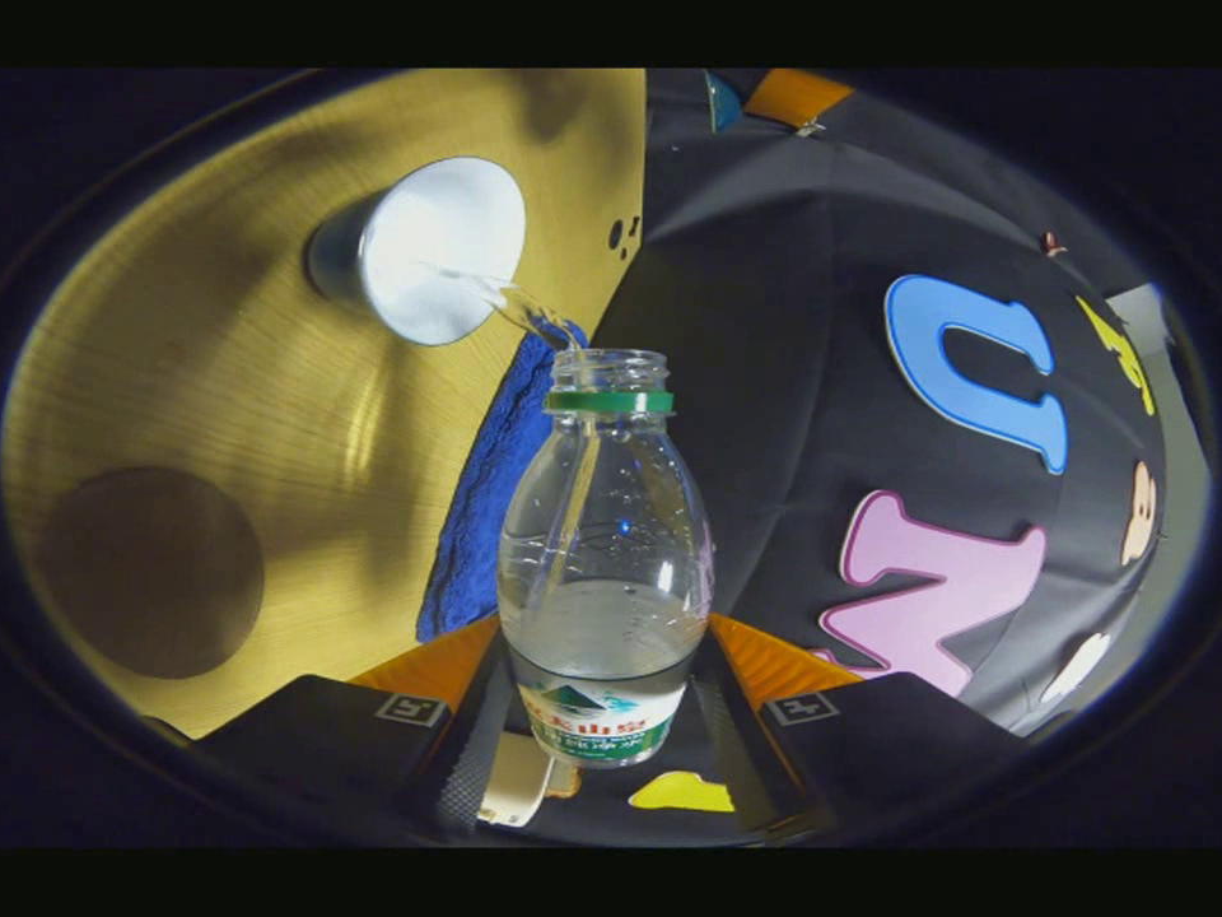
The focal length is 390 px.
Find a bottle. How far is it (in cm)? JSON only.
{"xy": [605, 583], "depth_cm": 9.8}
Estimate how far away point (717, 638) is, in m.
0.119
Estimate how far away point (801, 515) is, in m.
0.405
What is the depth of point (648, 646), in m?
0.101
